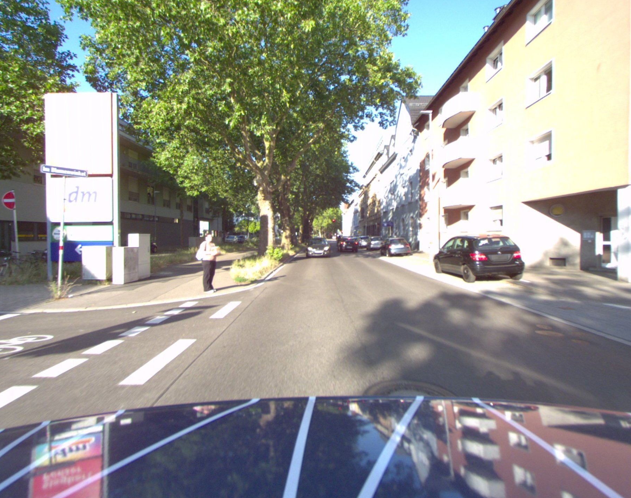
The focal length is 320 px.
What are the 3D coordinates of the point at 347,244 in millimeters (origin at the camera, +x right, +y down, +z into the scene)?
(2988, -434, 30255)

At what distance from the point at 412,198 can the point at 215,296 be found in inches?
1115

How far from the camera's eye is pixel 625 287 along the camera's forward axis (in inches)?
379

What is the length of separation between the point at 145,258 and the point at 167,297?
2.98m

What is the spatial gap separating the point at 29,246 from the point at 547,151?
103 feet

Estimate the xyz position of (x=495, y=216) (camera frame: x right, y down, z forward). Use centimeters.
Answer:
(956, -175, 1698)

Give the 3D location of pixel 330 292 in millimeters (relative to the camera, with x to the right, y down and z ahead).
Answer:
(422, 1273, 9401)

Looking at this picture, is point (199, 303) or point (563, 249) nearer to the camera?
point (199, 303)

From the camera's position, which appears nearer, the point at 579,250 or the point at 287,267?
the point at 579,250

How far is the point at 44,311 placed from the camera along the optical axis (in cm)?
705

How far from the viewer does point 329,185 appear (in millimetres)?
42999

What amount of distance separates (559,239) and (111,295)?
16.7m

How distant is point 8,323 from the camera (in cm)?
625

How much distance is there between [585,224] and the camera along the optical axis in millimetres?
12905

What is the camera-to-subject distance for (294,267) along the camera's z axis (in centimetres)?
1704

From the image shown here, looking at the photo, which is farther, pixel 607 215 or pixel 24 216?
pixel 24 216

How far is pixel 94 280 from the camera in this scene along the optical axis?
9549mm

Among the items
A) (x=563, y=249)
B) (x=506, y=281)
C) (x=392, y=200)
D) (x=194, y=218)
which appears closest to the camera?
(x=506, y=281)

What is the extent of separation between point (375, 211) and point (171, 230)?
32952 millimetres

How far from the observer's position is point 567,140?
38.4 feet

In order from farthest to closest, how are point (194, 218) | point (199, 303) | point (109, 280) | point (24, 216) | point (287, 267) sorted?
1. point (194, 218)
2. point (24, 216)
3. point (287, 267)
4. point (109, 280)
5. point (199, 303)

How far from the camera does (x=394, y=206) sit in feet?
134

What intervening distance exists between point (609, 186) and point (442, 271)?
19.3 ft
